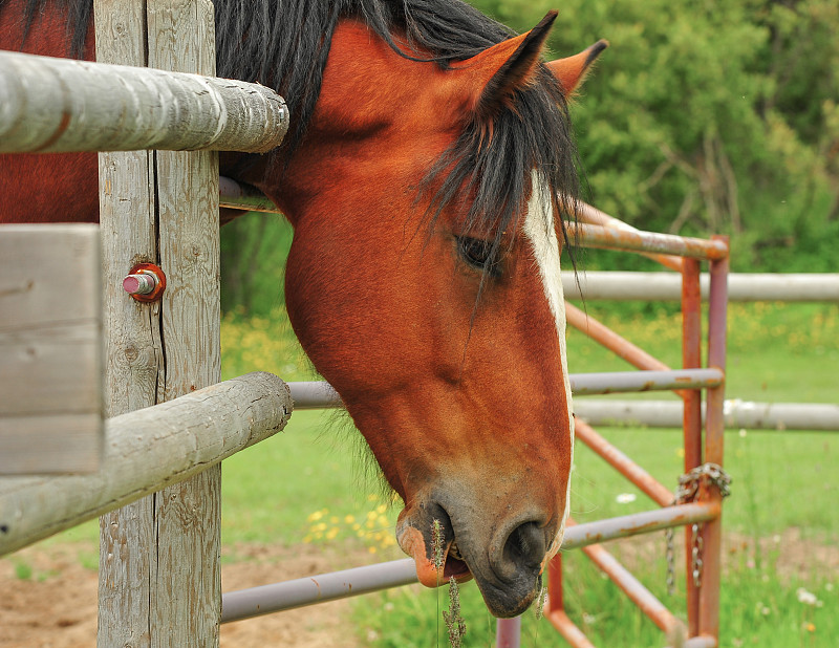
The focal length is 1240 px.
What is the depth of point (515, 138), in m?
1.87
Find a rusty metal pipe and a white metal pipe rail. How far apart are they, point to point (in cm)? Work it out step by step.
Rusty metal pipe: at (714, 441), depth ≈ 286.6 cm
White metal pipe rail: at (406, 566), depth ≈ 214.2 cm
Gap across the image ≈ 72.2 cm
Depth gap = 286.6 - 214.2 = 72.4 cm
Total distance = sqrt(gap across the image^2 + depth gap^2) = sqrt(72.2^2 + 72.4^2) = 102.2 cm
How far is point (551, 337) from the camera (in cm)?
186.9
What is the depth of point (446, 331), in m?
1.85
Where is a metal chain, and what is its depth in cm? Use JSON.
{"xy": [687, 497], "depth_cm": 287.1}
